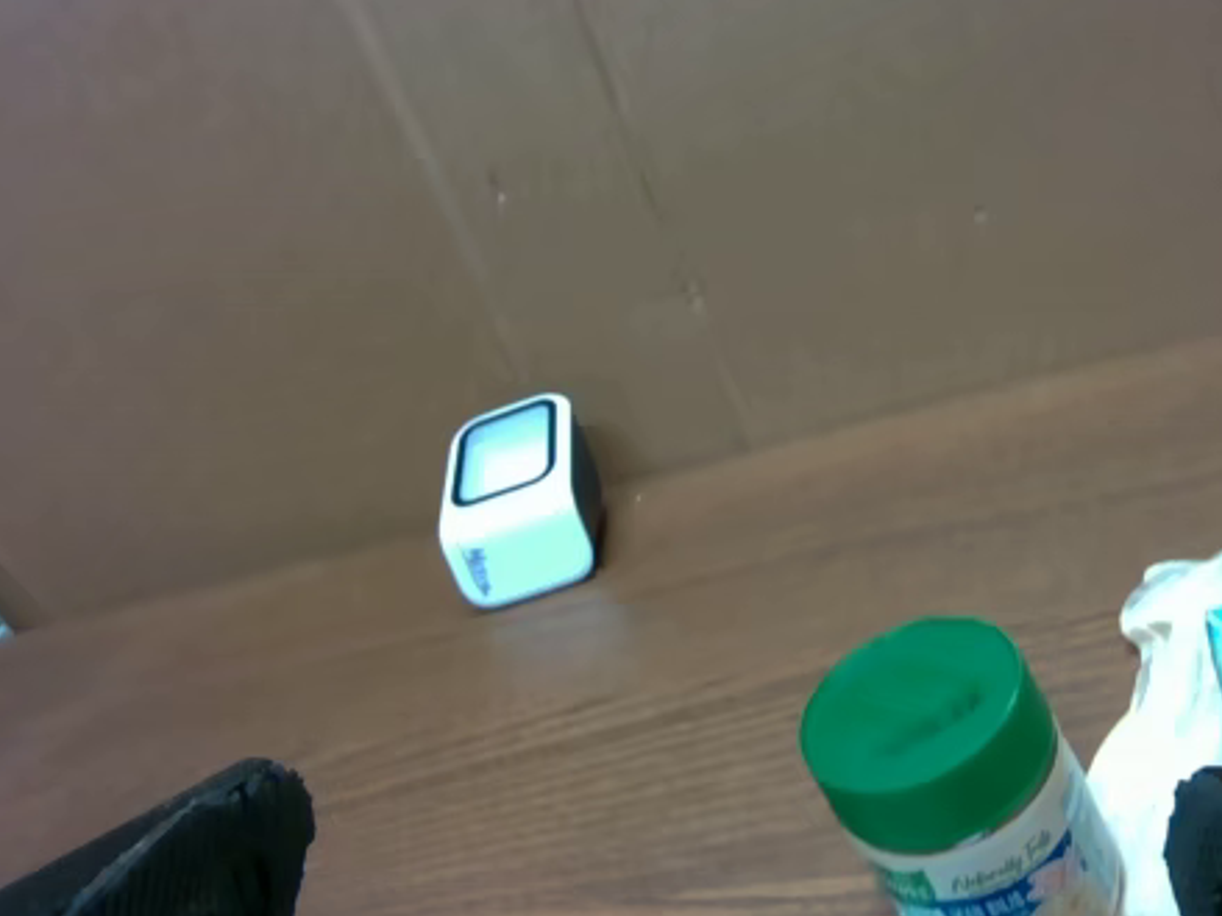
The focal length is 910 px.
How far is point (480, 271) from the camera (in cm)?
62.7
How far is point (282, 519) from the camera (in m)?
0.786
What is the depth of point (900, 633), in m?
0.268
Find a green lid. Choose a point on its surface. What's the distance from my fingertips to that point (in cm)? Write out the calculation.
Where the fingertips would meet: at (741, 809), depth ≈ 9.5 cm
Green lid: at (928, 722), depth ≈ 23.4 cm
Ahead = object depth − fingertip depth = 23.4 − 9.5 = 13.9 cm
Right of the fingertips ≈ 4.8 cm
Down from the fingertips ≈ 2.9 cm
Total distance = √(ahead² + right² + down²) = √(13.9² + 4.8² + 2.9²) = 15.0 cm
